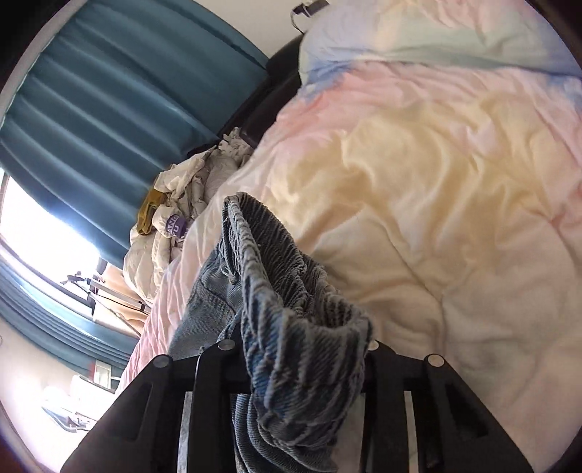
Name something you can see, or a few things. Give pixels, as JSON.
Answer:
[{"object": "jeans", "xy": [291, 309]}]

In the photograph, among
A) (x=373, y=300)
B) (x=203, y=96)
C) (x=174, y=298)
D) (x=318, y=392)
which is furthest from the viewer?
(x=203, y=96)

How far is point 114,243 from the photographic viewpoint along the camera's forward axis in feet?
3.58

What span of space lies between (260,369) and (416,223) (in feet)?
0.51

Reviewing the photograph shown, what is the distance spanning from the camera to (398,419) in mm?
43

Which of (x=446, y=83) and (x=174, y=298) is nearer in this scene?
(x=446, y=83)

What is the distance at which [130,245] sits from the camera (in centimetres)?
114.7

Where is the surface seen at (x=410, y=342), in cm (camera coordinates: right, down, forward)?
(8.2, 7.0, 13.3)

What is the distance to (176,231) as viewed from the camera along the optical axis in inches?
32.37

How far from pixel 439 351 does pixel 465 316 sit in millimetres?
29

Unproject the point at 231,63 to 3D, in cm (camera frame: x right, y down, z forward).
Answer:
(-42.2, -119.5, 106.4)

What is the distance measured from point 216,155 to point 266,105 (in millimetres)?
353

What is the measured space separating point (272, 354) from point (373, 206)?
6.82 inches

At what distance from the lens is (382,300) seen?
0.527 ft

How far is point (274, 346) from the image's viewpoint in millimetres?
62

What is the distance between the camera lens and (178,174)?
2.766 ft

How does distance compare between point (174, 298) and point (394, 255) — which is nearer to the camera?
point (394, 255)

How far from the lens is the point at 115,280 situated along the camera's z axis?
1156 mm
